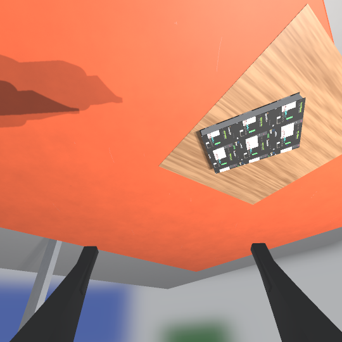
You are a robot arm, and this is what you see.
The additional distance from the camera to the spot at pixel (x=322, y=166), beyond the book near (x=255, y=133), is 12.1 cm.
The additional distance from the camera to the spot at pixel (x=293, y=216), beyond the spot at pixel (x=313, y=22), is 42.7 cm.
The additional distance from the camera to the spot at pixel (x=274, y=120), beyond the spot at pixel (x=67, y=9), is 11.8 cm.
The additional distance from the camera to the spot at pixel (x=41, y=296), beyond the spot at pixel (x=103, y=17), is 144.6 cm.
